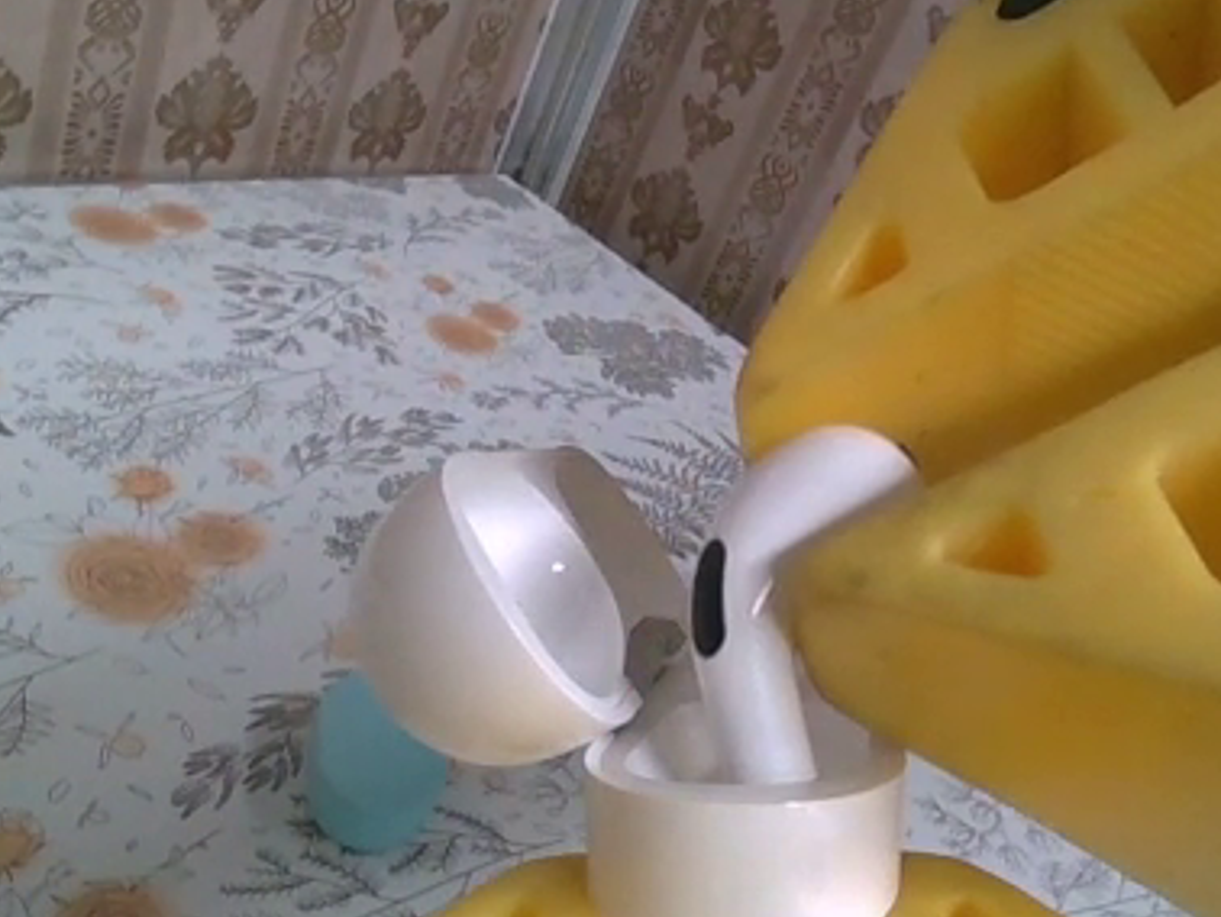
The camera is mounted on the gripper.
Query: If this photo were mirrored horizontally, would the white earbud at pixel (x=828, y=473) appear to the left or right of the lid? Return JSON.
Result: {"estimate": "left"}
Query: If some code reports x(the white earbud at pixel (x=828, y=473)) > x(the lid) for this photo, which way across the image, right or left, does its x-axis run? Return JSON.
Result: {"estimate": "right"}
